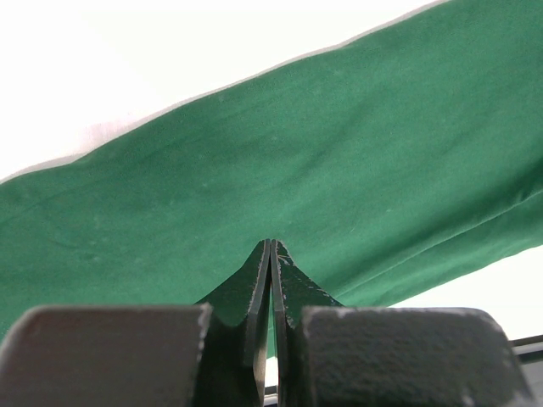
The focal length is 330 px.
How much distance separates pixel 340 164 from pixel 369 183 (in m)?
0.023

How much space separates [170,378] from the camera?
0.097 feet

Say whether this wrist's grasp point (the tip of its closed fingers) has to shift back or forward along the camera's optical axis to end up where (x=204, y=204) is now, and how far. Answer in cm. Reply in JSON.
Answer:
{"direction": "forward", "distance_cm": 2.7}

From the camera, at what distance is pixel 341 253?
0.216 m

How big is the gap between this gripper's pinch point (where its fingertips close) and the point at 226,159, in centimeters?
5.2

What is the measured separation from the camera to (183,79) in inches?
6.06

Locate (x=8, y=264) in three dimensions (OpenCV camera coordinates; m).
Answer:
(-0.132, 0.028, 0.163)

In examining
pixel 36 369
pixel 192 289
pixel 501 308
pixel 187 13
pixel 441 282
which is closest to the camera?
pixel 36 369

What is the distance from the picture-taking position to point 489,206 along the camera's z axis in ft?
0.737

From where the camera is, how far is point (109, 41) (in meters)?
0.141

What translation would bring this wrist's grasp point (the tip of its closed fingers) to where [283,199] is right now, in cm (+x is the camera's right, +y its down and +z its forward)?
(0.7, -2.2, 3.8)

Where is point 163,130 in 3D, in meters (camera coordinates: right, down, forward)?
(-0.052, -0.037, 0.157)

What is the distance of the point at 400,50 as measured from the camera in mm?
164

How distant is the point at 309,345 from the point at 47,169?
0.536ft

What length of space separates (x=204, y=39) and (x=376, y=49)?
82mm

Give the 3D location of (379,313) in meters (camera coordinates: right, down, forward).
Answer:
(0.011, 0.010, 0.033)

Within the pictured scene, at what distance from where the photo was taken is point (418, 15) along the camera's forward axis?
160 mm

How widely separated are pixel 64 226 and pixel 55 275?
30 millimetres

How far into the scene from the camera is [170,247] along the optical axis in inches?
7.20

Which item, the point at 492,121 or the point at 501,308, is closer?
the point at 492,121

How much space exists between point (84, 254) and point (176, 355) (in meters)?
0.166

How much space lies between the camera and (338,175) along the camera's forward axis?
0.190 m

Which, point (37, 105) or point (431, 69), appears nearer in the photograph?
point (37, 105)

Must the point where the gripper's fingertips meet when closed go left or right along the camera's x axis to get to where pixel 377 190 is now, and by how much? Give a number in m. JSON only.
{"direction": "right", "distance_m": 0.064}

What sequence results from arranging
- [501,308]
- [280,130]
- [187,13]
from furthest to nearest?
[501,308], [280,130], [187,13]

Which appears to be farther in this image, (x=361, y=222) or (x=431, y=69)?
(x=361, y=222)

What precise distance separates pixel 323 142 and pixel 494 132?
0.110m
